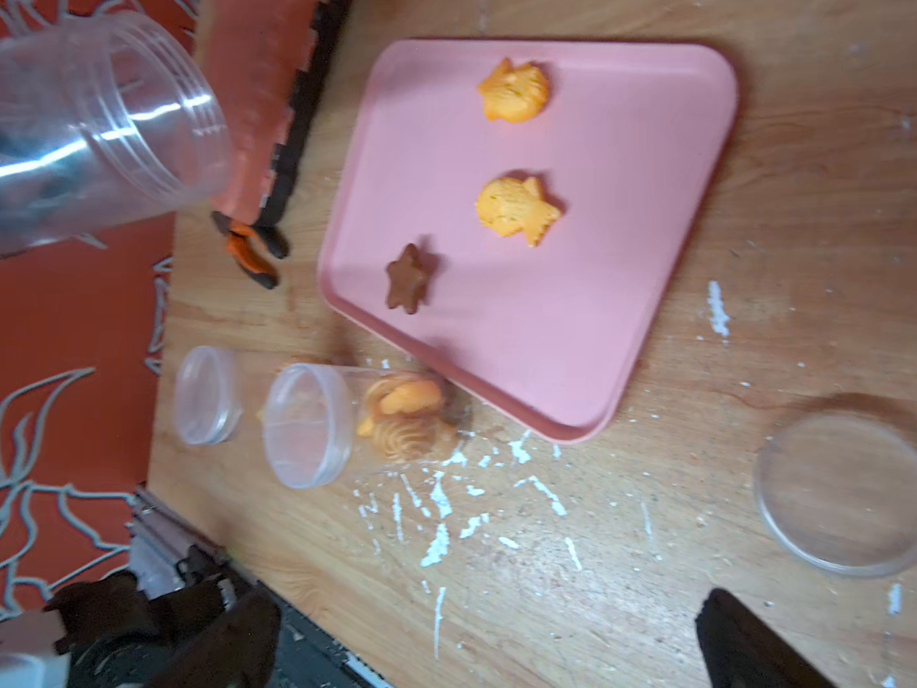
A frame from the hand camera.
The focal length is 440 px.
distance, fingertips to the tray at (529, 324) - 9 inches.
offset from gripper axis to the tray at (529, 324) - Right by 1 inch, down by 1 inch.
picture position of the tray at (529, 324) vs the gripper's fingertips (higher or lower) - Higher.
